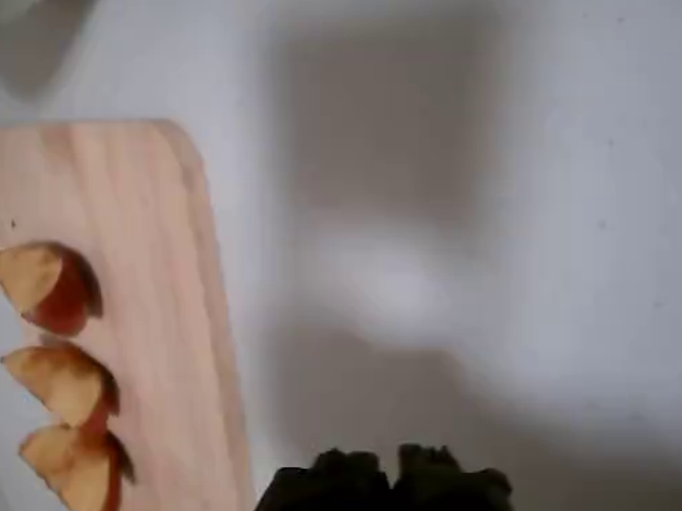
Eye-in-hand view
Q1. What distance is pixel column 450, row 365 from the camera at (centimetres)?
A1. 9.1

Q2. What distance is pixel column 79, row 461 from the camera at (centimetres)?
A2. 14.9

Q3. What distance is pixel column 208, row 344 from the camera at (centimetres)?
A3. 11.8

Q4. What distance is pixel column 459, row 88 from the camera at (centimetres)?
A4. 7.6

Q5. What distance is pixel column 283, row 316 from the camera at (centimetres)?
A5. 10.9

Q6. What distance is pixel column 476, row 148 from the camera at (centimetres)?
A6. 7.7

